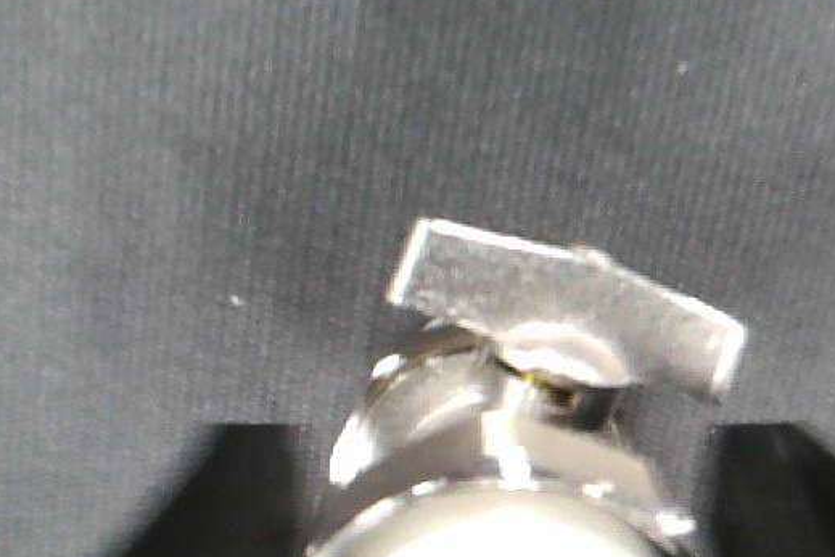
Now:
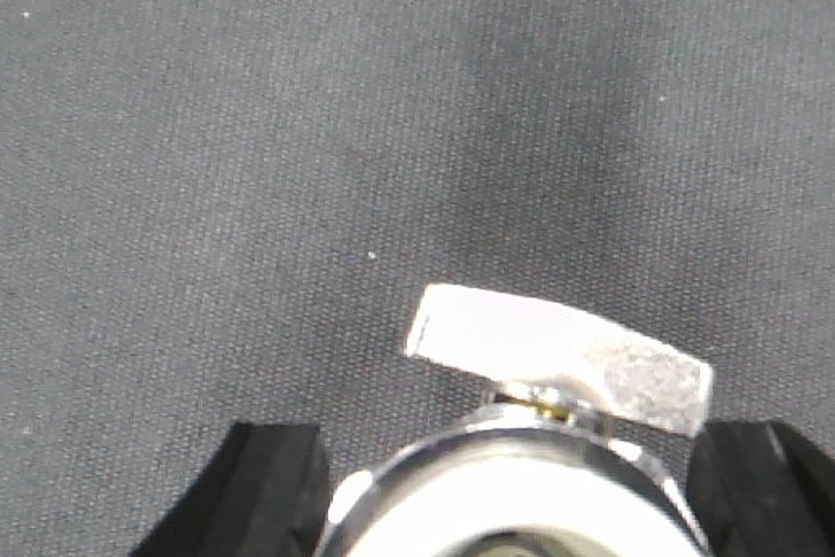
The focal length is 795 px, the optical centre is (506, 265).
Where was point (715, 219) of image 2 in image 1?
[741, 253]
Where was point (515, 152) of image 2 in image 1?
[451, 137]
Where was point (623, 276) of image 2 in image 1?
hidden
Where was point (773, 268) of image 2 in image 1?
[814, 325]
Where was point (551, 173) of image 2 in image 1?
[504, 173]
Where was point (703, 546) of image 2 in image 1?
moved
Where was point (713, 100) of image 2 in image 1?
[764, 64]
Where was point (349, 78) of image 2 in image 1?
[181, 0]
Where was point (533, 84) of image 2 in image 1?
[481, 24]
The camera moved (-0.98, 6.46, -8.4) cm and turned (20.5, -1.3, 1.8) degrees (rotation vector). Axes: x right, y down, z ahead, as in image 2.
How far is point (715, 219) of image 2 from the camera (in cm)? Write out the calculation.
Match in image 1: (741, 253)
Lens distortion: small
With the camera's turn undone = (741, 253) rotated by (-20.5, 1.3, -1.8) degrees = (780, 541)
Disparity in y = 541 - 219 = 322 px
Pixels from centre = 541 - 265 = 276 px
Depth = (focal length · move down - pixels from centre · move ahead) / disparity = (795 · 6.46 - 276 · (-8.4)) / 322 = (5135.7 - (-2318.4)) / 322 = 7454.1 / 322 = 23.1 cm
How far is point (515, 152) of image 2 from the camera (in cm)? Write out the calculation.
Match in image 1: (451, 137)
Lens distortion: small
With the camera's turn undone = (451, 137) rotated by (-20.5, 1.3, -1.8) degrees = (469, 426)
Disparity in y = 426 - 152 = 274 px
Pixels from centre = 426 - 265 = 161 px
Depth = (focal length · move down - pixels from centre · move ahead) / disparity = (795 · 6.46 - 161 · (-8.4)) / 274 = (5135.7 - (-1352.4)) / 274 = 6488.1 / 274 = 23.7 cm
